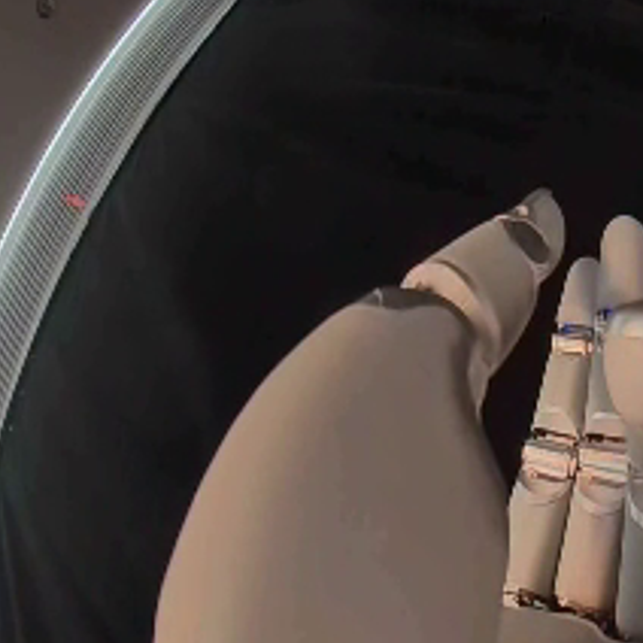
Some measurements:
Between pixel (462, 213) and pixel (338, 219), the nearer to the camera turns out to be pixel (462, 213).
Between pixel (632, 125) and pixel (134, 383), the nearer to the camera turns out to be pixel (632, 125).
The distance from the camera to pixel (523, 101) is 735 mm.
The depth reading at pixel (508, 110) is 743 mm.
